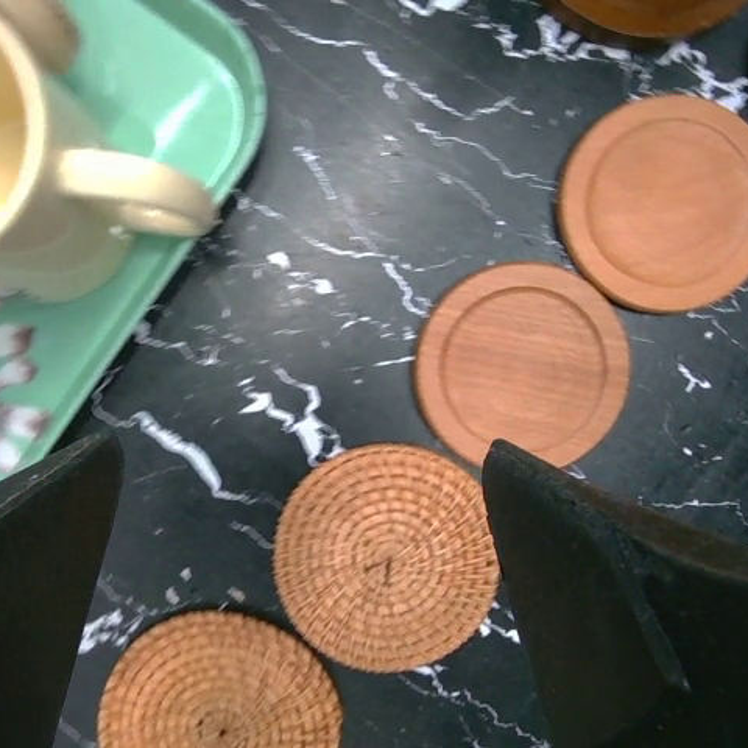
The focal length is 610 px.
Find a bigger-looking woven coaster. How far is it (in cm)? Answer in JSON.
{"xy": [385, 561], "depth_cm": 25.9}
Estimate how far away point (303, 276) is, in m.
0.262
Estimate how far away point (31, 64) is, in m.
0.165
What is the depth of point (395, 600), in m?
0.261
